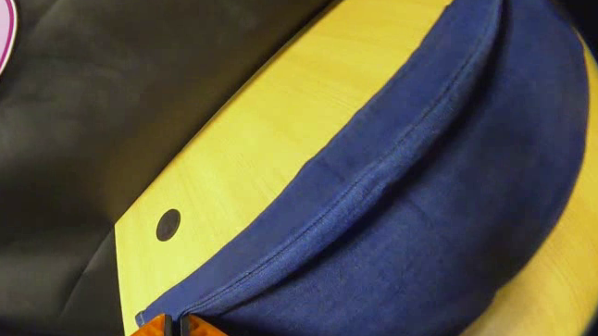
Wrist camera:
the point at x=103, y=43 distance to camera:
12 in
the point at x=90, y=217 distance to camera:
16 in
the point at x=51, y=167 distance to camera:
13 in
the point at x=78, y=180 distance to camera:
15 in
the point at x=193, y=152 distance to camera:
18 in
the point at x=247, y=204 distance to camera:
13 in
